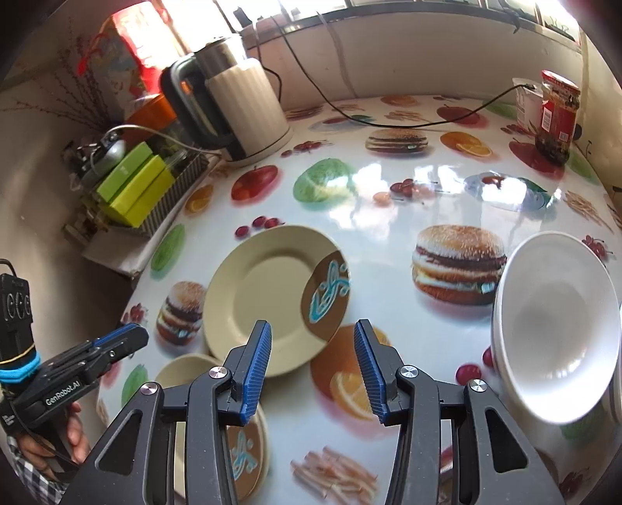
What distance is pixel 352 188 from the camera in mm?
271

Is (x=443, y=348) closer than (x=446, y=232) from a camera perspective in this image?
Yes

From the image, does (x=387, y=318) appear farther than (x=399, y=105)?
No

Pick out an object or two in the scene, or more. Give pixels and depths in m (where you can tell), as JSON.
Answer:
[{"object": "red jar", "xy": [556, 113]}, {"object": "cream kettle", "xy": [241, 113], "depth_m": 0.319}, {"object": "white bowl", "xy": [556, 334]}]

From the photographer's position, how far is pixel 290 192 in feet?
0.999

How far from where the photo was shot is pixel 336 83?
42.5cm

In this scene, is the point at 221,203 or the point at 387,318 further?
the point at 221,203

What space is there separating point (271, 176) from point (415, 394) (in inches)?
13.51

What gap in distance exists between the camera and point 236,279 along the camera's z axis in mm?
240

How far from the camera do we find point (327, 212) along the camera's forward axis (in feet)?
0.861

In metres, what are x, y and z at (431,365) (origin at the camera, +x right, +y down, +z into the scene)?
(0.088, 0.074, 0.147)

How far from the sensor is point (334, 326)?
168mm

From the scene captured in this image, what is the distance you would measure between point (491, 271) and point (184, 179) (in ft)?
1.784

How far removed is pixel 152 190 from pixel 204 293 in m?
0.324

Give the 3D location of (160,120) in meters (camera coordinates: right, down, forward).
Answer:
(-0.342, -0.327, 0.392)

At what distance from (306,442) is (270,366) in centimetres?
6.8

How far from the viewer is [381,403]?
67mm

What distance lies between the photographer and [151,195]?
413 mm
